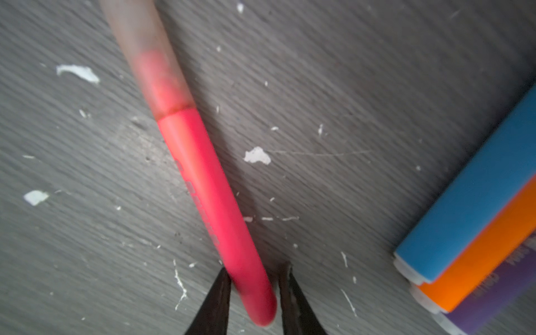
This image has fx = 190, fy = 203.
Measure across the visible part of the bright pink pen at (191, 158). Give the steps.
Physical size ≈ 1.4 cm
Opposite edges: (177, 165), (214, 149)
Size in the image = √((214 − 177)² + (165 − 149)²) = 40 px
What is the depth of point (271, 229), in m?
0.089
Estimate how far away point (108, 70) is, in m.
0.072
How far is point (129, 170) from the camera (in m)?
0.083
